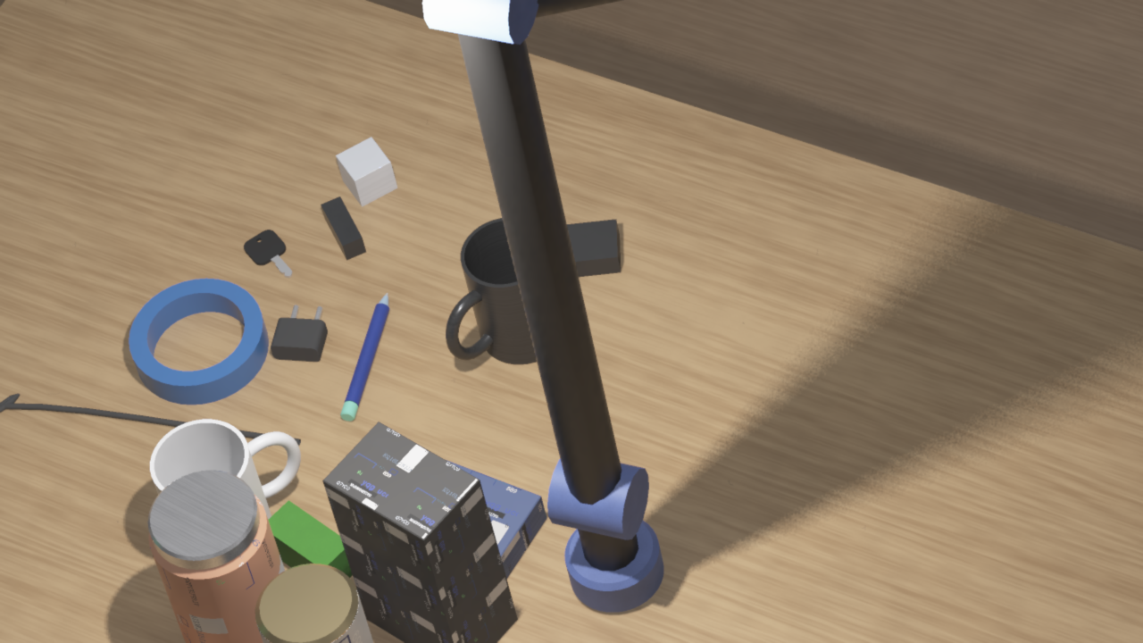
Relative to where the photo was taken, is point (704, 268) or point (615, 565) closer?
point (615, 565)

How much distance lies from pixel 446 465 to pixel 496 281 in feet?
1.033

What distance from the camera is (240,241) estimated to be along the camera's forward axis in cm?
358.3

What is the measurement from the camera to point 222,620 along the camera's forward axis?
327.9 cm

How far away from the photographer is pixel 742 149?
3566 mm

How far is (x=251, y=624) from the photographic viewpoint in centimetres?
329.2

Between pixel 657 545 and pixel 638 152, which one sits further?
pixel 638 152

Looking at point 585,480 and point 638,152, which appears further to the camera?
point 638,152

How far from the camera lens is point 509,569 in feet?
10.962

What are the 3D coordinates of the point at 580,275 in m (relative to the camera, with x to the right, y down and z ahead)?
(0.007, -0.035, 3.509)

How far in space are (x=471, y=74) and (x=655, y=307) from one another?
2.045 feet

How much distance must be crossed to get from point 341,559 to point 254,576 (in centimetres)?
10.2

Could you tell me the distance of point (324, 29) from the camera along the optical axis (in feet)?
12.170

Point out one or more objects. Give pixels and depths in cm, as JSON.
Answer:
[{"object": "marker", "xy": [365, 360], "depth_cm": 347.6}, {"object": "key", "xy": [267, 251], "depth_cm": 356.8}]

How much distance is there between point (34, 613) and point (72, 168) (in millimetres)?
431

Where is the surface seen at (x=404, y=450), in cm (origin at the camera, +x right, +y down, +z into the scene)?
(-11.7, 9.0, 321.0)

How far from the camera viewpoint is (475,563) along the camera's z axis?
3.233 metres

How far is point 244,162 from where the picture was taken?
11.919 feet
